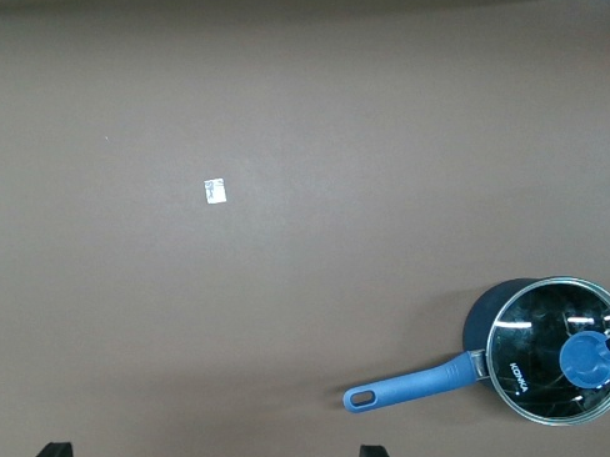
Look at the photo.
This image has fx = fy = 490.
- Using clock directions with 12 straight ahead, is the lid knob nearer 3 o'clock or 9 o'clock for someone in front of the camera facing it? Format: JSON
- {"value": "9 o'clock"}
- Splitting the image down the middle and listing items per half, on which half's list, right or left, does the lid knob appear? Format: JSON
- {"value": "right"}
